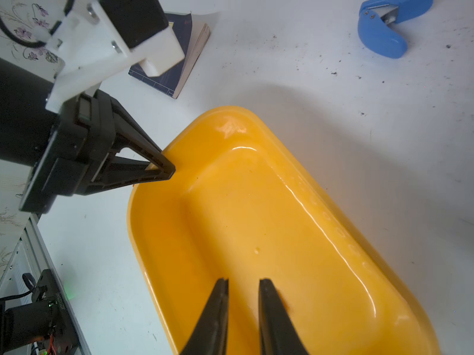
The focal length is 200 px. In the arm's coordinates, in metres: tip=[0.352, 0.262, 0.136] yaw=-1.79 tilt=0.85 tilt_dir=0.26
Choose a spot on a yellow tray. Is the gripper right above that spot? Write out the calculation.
Yellow tray: pixel (242, 219)
Going straight down, the gripper lands at: (295, 263)
Offset right in the picture ~ -0.056 m
Offset up in the picture ~ 0.040 m
Picture right, in the arm's axes = (cos(yaw), sin(yaw)) = (cos(-1.79), sin(-1.79)) = (-0.217, -0.976)
Picture up, in the arm's axes = (-sin(yaw), cos(yaw)) = (0.976, -0.217)
Move = offset right * picture right + offset up * picture up = -0.056 * (-0.217, -0.976) + 0.040 * (0.976, -0.217) = (0.051, 0.046) m
Target = tip + move = (0.352, 0.262) + (0.051, 0.046) = (0.403, 0.308) m
Distance to move = sqrt(0.051**2 + 0.046**2) = 0.069 m
Lined up (within 0.02 m)? 0.069 >= 0.02, so no
